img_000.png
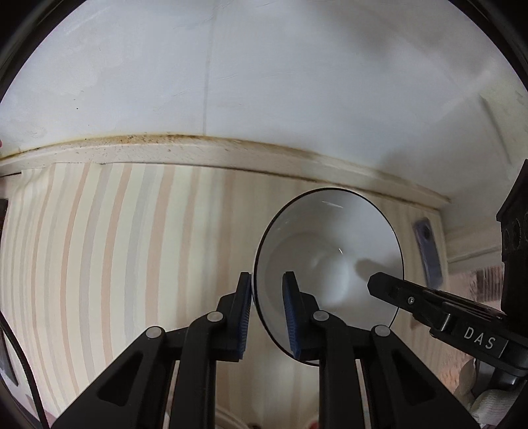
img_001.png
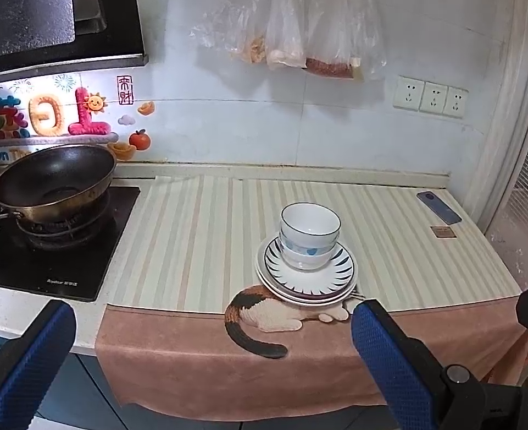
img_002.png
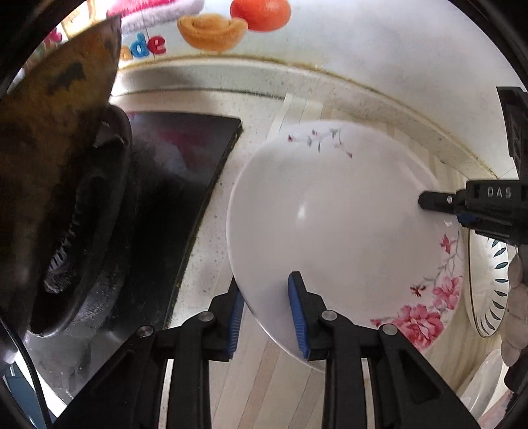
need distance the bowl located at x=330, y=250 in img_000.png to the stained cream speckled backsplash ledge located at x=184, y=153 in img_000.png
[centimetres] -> Approx. 21.3 cm.
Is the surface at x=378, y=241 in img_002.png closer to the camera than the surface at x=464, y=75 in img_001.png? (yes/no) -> Yes.
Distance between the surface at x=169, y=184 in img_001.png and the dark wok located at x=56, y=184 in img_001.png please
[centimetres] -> Approx. 30.3 cm.
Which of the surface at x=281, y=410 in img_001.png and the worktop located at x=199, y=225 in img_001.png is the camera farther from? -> The worktop located at x=199, y=225 in img_001.png.
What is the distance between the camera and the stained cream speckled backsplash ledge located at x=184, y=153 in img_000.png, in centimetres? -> Approx. 24.4 cm.
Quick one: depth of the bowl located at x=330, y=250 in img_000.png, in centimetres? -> Approx. 16.8 cm.
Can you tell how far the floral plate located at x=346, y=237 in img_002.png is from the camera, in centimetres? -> Approx. 16.0 cm.
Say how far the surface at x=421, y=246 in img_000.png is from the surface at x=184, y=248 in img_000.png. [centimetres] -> Approx. 43.2 cm.
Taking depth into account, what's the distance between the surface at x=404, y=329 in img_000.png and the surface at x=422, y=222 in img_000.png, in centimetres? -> Approx. 22.8 cm.
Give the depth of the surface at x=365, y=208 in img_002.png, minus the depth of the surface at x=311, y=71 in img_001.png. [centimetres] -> -52.6 cm.
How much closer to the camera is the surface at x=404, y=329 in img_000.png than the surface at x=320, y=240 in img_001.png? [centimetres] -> 30.1 cm.
